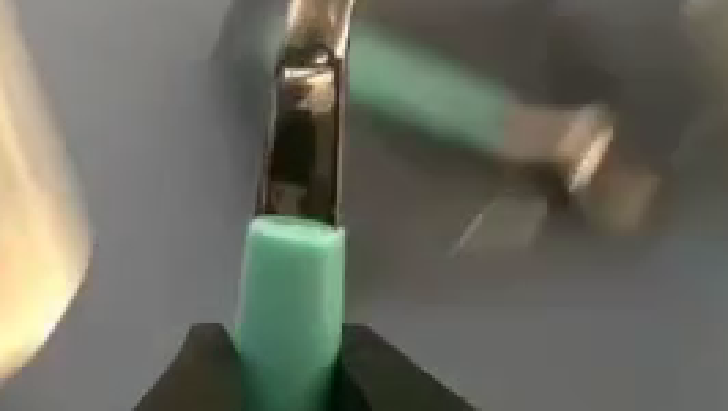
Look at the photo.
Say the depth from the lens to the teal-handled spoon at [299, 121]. 10.0 cm
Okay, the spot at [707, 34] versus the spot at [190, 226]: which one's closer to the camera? the spot at [190, 226]
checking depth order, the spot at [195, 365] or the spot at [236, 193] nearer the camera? the spot at [195, 365]
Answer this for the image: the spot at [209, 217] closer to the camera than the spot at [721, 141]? yes
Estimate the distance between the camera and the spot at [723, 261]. 40.6 cm
